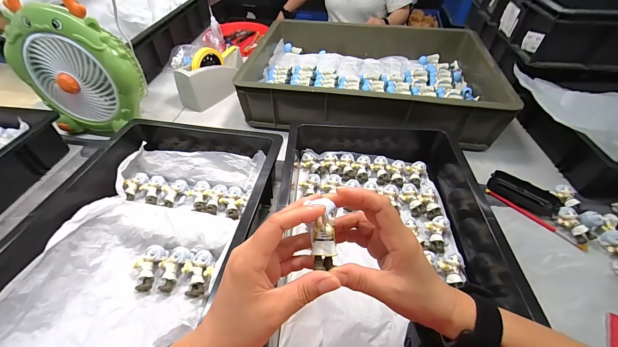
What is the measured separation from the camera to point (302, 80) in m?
0.691

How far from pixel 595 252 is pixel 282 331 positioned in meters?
0.471

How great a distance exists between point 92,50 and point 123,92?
0.081 meters

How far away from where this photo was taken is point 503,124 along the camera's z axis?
1.746ft

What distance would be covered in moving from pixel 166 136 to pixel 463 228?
1.955 feet

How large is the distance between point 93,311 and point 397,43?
892 mm

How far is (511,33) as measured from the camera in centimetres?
64.9

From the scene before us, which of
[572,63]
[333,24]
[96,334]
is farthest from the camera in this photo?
[333,24]

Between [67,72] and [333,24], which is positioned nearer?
[67,72]

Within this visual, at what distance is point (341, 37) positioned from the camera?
810mm

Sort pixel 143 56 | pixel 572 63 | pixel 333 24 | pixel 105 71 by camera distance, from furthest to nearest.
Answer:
pixel 333 24 → pixel 143 56 → pixel 572 63 → pixel 105 71

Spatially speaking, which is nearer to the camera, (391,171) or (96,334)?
(96,334)

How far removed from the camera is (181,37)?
2.859ft

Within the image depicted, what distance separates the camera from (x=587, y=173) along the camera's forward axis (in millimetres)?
454

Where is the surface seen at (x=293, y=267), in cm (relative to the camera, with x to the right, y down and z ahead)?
(-1.4, 8.5, 24.4)

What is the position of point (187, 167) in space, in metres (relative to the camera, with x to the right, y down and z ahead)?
(-0.222, -0.010, 0.494)

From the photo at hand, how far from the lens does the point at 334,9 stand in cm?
108.0

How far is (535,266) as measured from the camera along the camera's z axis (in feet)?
1.346

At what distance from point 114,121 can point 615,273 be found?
87.9cm

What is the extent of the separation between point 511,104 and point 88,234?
73.9 centimetres

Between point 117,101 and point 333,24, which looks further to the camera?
point 333,24

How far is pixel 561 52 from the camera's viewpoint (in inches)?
21.97

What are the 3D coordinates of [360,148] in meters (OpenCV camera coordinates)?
(0.107, -0.053, 0.561)
